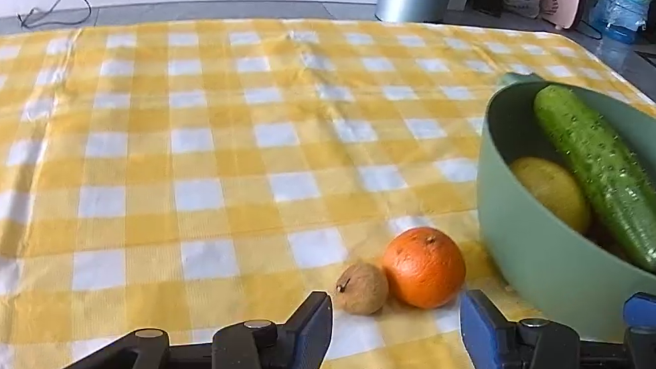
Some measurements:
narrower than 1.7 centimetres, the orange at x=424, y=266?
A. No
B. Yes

A

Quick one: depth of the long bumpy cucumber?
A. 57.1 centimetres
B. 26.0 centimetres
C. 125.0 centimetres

B

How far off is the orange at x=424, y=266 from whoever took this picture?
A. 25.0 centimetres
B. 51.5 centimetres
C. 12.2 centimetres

A

